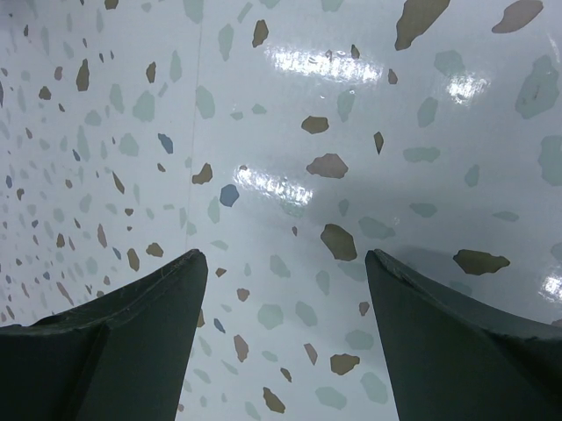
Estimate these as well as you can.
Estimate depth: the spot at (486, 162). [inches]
5.1 inches
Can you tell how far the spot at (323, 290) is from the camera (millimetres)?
184 millimetres
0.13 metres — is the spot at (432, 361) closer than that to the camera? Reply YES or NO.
YES
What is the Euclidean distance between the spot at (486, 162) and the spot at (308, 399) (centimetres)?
16.7 centimetres
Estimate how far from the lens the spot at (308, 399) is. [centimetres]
21.0 centimetres
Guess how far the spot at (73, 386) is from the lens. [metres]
0.061 metres
